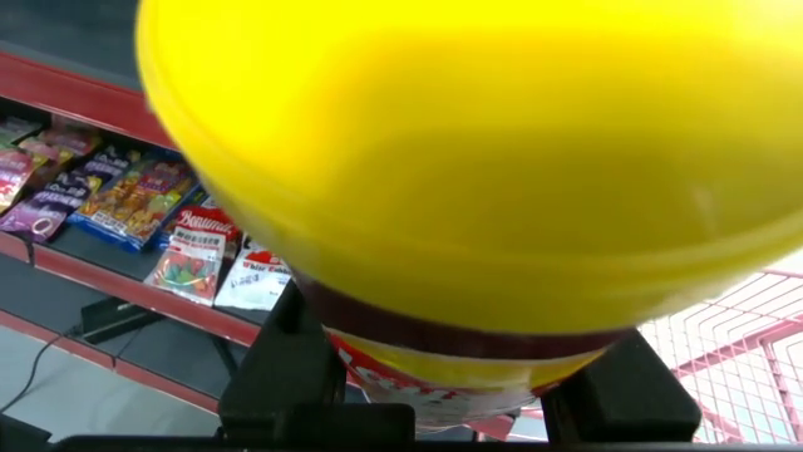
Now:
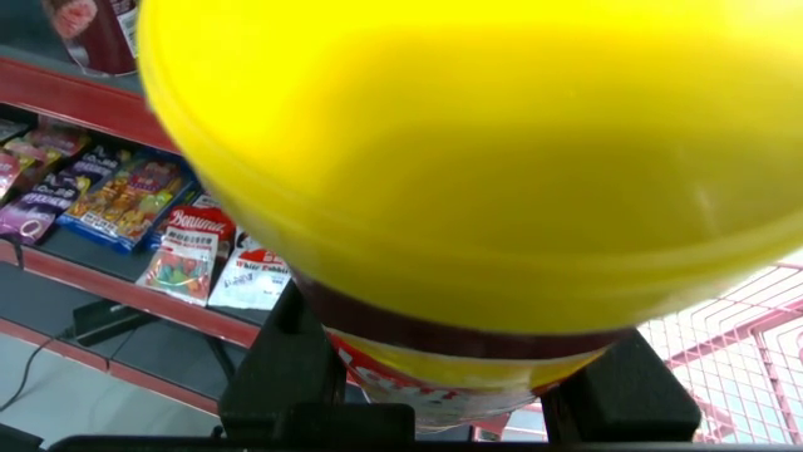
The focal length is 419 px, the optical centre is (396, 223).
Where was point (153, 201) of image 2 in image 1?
[162, 201]
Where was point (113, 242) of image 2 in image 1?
[122, 241]
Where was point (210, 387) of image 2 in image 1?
[212, 386]
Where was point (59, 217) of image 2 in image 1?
[70, 216]
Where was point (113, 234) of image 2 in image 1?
[122, 233]
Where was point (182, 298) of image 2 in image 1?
[189, 297]
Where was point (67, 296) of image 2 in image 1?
[75, 294]
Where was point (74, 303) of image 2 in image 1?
[82, 301]
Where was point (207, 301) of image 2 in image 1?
[214, 301]
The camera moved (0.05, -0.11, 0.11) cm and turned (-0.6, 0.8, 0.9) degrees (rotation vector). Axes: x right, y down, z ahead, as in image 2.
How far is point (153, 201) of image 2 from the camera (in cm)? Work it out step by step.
Match in image 1: (162, 201)
Lens distortion: small
Without the rotation = (162, 201) rotated by (0.6, -0.8, -0.9) degrees = (154, 200)
Shift in x = 154 - 153 = 1 px, too small to triangulate
Depth by eye: about 77.1 cm
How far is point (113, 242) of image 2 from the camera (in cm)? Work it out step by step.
Match in image 1: (122, 241)
Lens distortion: small
Without the rotation = (122, 241) rotated by (0.6, -0.8, -0.9) degrees = (114, 241)
Shift in x = 114 - 113 = 1 px, too small to triangulate
Depth by eye: about 72.2 cm
